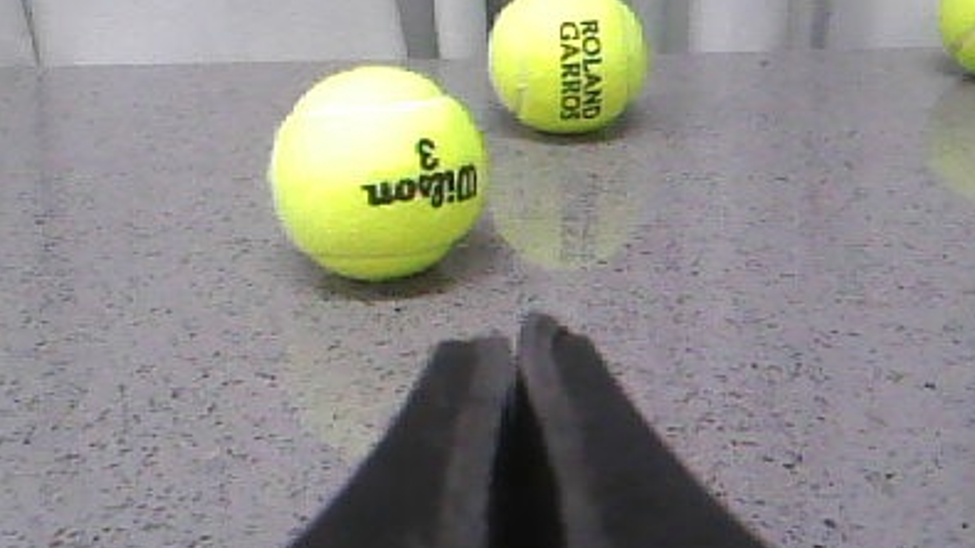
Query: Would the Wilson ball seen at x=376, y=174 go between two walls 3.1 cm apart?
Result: no
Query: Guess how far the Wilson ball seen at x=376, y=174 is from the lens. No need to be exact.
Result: approx. 14 in
